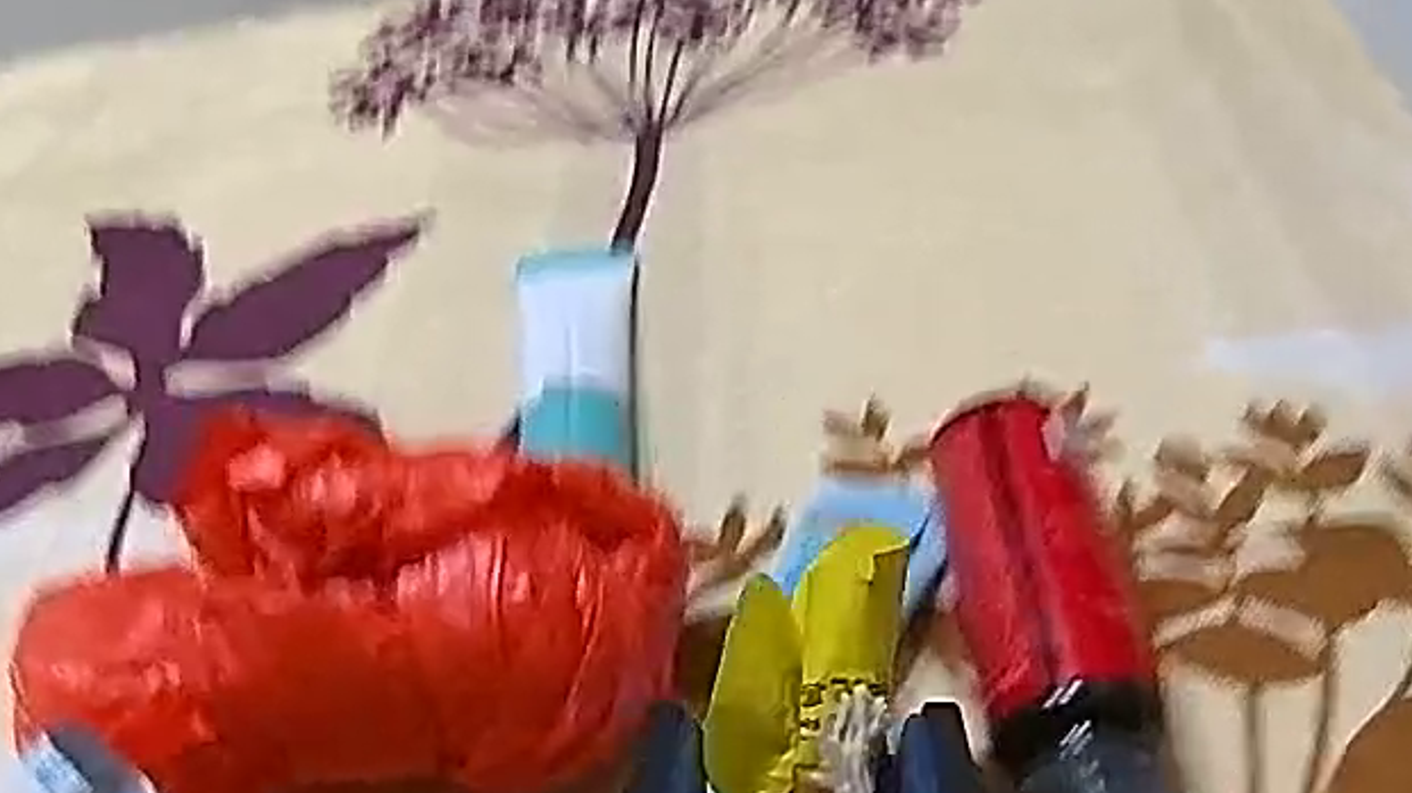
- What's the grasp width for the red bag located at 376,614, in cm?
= 4.6
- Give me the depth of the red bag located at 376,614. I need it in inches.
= 6.3
